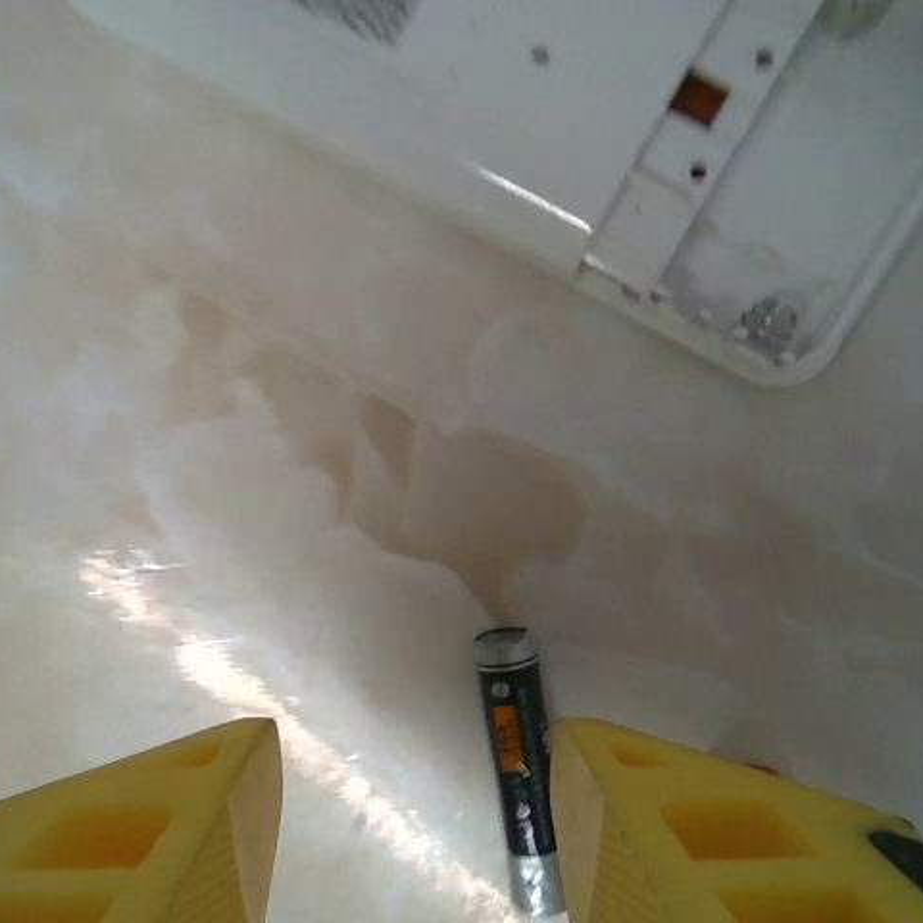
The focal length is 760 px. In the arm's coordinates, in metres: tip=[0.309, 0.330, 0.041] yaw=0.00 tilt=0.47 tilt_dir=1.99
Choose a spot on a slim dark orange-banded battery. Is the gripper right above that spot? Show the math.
Slim dark orange-banded battery: pixel (512, 779)
Spot straight below the gripper: (452, 684)
Gap right in the picture ≈ 0.010 m
Gap up in the picture ≈ -0.012 m
Picture right, in the arm's axes = (cos(yaw), sin(yaw)) = (cos(0.00), sin(0.00)) = (1.000, 0.000)
Picture up, in the arm's axes = (-sin(yaw), cos(yaw)) = (0.000, 1.000)
Move = gap right × picture right + gap up × picture up = 0.010 × (1.000, 0.000) + (-0.012) × (0.000, 1.000) = (0.010, -0.012) m
Goal = tip + move = (0.309, 0.330) + (0.010, -0.012) = (0.319, 0.318) m
Length of the move = √(0.010² + (-0.012)²) = 0.016 m
Lined up (within 0.02 m)? 0.016 < 0.02, so yes
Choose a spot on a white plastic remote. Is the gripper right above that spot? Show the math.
White plastic remote: pixel (643, 135)
Spot straight below the gripper: (452, 684)
Gap right in the picture ≈ 0.028 m
Gap up in the picture ≈ 0.078 m
Picture right, in the arm's axes = (cos(yaw), sin(yaw)) = (cos(0.00), sin(0.00)) = (1.000, 0.000)
Picture up, in the arm's axes = (-sin(yaw), cos(yaw)) = (0.000, 1.000)
Move = gap right × picture right + gap up × picture up = 0.028 × (1.000, 0.000) + 0.078 × (0.000, 1.000) = (0.028, 0.078) m
Goal = tip + move = (0.309, 0.330) + (0.028, 0.078) = (0.337, 0.408) m
Length of the move = √(0.028² + 0.078²) = 0.083 m
Lined up (within 0.02 m)? 0.083 ≥ 0.02, so no
